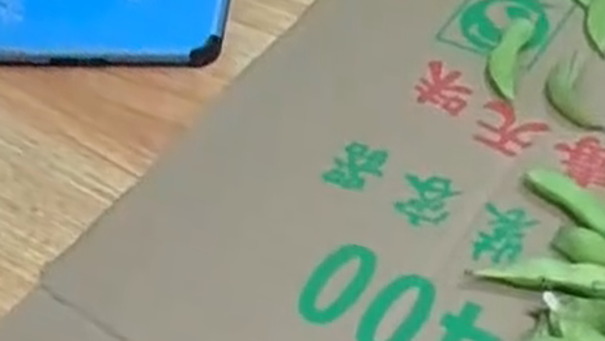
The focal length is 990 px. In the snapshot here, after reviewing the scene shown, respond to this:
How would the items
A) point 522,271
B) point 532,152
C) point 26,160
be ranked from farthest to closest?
point 26,160
point 532,152
point 522,271

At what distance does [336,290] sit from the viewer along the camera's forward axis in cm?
34.4

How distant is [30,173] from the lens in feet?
1.327

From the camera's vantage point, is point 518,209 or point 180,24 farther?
point 180,24

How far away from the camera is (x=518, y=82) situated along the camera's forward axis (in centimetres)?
38.9

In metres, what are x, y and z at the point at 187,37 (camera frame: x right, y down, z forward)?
(-0.051, -0.059, 0.435)

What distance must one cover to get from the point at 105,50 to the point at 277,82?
0.084m

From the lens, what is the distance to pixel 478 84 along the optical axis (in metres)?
0.393

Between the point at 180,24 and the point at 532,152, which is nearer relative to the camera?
the point at 532,152

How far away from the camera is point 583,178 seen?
14.10 inches

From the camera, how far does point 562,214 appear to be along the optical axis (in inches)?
13.66

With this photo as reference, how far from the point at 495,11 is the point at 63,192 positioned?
19.4 centimetres

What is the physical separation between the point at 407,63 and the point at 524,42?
1.87 inches

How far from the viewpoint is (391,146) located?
38.0cm

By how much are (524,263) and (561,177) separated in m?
0.037

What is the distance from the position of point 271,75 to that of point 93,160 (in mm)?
82

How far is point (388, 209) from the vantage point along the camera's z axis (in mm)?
362

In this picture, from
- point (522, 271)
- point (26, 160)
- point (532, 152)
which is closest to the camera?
point (522, 271)

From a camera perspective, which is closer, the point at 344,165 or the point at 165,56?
the point at 344,165

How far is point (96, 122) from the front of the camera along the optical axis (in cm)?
41.9

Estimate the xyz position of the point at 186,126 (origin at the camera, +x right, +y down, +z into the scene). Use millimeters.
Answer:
(-48, -18, 407)

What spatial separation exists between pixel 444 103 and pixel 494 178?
4.2cm

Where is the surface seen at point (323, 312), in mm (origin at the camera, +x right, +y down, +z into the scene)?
(7, 48, 339)
